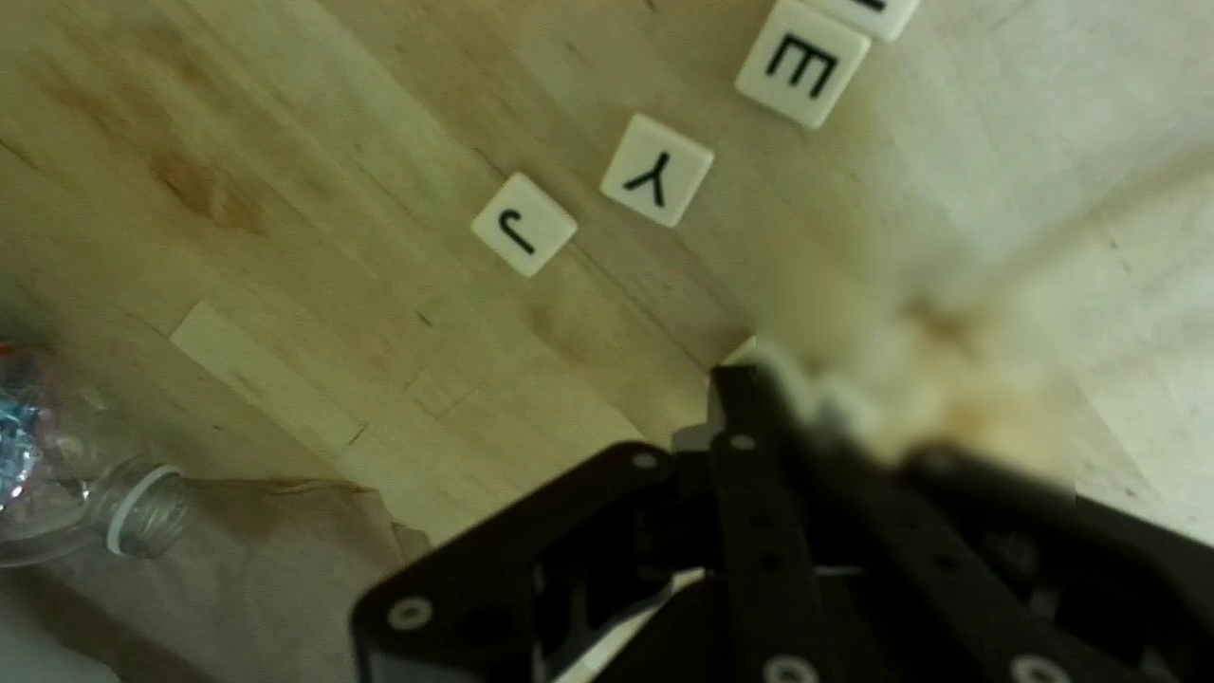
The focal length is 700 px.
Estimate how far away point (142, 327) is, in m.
0.21
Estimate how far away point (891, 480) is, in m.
0.12
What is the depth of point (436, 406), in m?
0.20
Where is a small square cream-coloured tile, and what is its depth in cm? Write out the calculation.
Position in the image: (524, 226)
Edge pixels: (492, 198), (555, 253)
Span in pixels = sqrt((555 - 492)^2 + (253 - 198)^2) = 84 px
Actual span: about 1.9 cm
Depth = focal length * actual span / span in pixels = 700 * 1.9 / 84 = 15.8 cm
